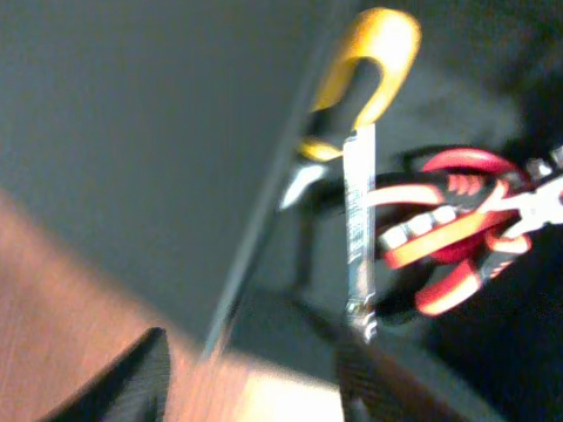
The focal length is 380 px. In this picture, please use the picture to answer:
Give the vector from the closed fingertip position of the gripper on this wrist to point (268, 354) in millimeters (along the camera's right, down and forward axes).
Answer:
(1, 36, 91)

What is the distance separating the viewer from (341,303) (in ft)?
0.84

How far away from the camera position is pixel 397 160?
8.87 inches

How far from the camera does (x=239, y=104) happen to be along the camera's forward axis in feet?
0.48

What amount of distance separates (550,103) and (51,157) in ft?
0.90

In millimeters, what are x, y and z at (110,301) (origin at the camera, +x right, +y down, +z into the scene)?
(-118, 63, 256)

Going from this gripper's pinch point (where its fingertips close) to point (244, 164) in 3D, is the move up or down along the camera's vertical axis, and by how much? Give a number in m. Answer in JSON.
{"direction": "up", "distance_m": 0.052}

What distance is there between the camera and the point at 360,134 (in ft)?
0.62

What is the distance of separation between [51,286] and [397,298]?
9.23 inches

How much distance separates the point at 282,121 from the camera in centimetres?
13.9

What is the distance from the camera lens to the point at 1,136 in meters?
0.22

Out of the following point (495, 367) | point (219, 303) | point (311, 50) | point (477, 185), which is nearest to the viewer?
point (311, 50)

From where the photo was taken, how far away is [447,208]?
0.21 m

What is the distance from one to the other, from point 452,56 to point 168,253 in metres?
0.18

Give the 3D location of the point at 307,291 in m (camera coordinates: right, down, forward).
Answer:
(0.017, 0.053, 0.252)

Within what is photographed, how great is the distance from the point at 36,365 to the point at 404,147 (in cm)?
30.1

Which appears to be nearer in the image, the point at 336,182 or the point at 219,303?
the point at 219,303

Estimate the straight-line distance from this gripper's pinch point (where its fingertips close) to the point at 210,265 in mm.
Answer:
70

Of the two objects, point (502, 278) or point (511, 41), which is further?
point (502, 278)

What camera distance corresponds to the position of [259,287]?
0.823 ft

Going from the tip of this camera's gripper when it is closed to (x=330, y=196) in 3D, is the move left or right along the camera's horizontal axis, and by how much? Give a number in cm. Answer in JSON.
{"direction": "right", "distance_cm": 3.6}

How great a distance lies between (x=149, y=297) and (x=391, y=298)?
6.04 inches

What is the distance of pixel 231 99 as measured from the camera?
0.481 ft

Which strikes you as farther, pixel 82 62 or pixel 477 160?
pixel 477 160

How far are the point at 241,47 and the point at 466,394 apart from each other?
227 millimetres

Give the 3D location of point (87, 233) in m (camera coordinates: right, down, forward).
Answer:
(-0.102, 0.012, 0.193)

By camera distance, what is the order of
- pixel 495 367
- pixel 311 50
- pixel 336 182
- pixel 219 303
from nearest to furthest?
pixel 311 50
pixel 219 303
pixel 336 182
pixel 495 367
